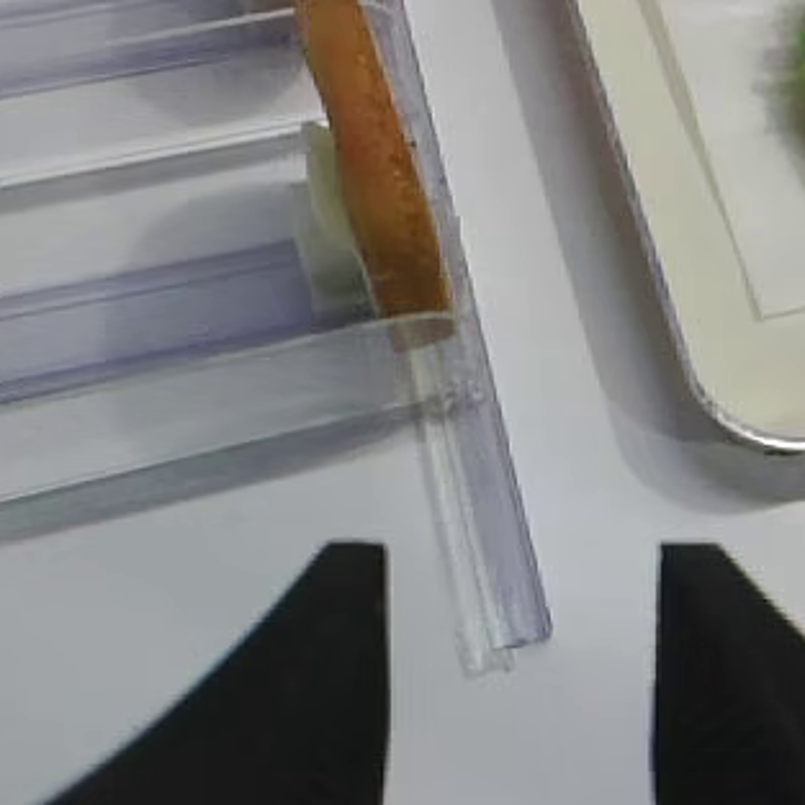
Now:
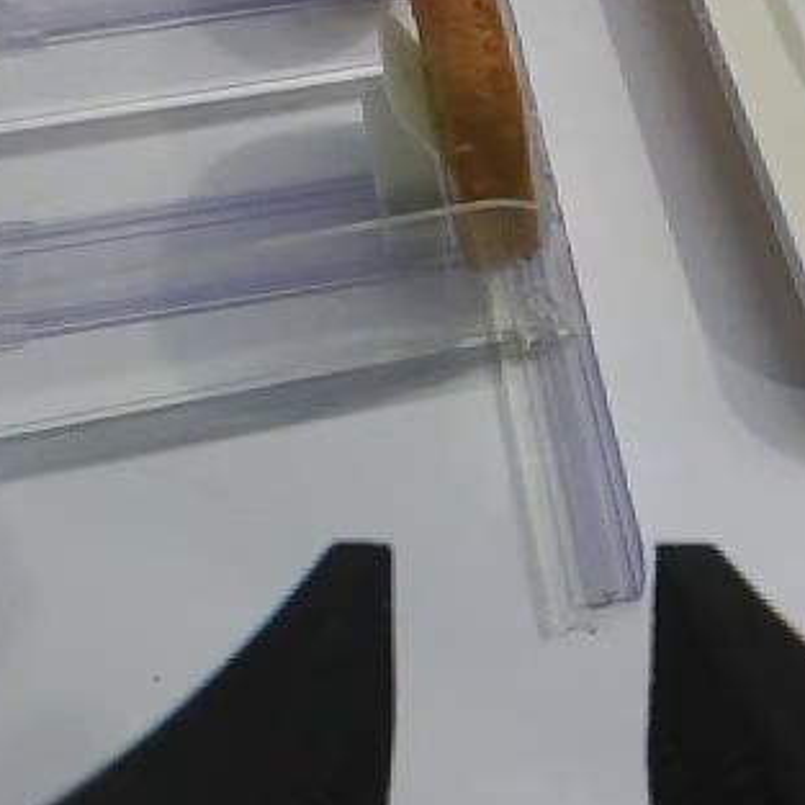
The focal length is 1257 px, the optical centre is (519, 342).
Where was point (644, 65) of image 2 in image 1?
[546, 121]
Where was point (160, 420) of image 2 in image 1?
[119, 488]
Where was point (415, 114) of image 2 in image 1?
[339, 229]
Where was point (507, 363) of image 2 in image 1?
[429, 423]
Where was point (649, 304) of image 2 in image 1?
[553, 364]
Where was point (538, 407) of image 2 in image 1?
[457, 466]
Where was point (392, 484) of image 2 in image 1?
hidden
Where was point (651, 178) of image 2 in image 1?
[555, 238]
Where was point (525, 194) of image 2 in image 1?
[441, 306]
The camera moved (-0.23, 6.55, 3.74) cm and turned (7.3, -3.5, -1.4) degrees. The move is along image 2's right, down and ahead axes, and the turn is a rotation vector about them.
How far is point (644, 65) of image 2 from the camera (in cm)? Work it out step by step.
In image 1: (546, 121)
Lens distortion: small
Corrected for the turn = (546, 121) rotated by (-7.3, 3.5, 1.4) degrees = (626, 285)
Shift in y = 285 - 65 = 220 px
Pixels from centre = 285 - 342 = -57 px
Depth = (focal length * move down - pixels from centre * move ahead) / shift = (1257 * 6.55 - (-57) * 3.74) / 220 = (8233.35 - (-213.18)) / 220 = 8446.53 / 220 = 38.4 cm
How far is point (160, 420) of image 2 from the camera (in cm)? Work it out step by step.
In image 1: (119, 488)
Lens distortion: small
Corrected for the turn = (119, 488) rotated by (-7.3, 3.5, 1.4) degrees = (189, 641)
Shift in y = 641 - 420 = 221 px
Pixels from centre = 641 - 342 = 299 px
Depth = (focal length * move down - pixels from centre * move ahead) / shift = (1257 * 6.55 - 299 * 3.74) / 221 = (8233.35 - 1118.26) / 221 = 7115.09 / 221 = 32.2 cm
